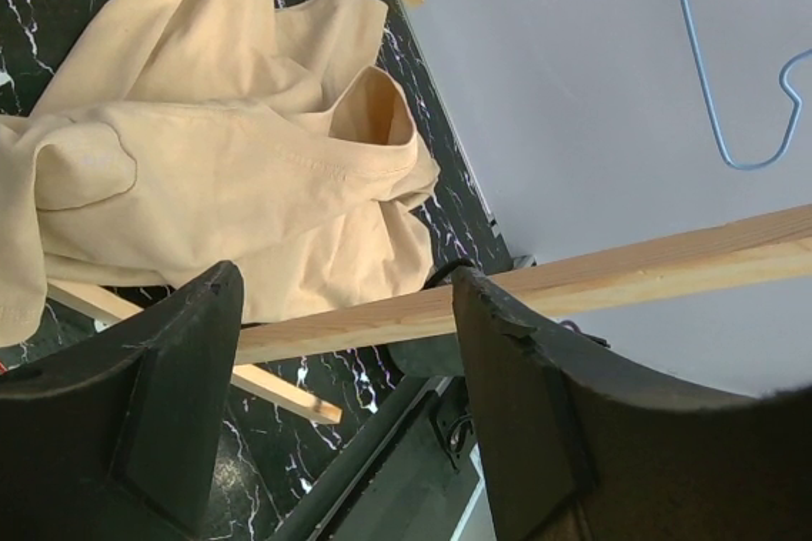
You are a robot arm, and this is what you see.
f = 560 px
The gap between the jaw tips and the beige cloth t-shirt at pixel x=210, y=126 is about 24.8 centimeters.
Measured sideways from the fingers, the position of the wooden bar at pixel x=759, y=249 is 13.0 centimeters right.
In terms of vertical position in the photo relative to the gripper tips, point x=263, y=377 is further down.
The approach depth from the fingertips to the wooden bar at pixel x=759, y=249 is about 2.1 centimeters.
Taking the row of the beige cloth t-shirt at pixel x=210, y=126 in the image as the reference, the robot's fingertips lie below it.
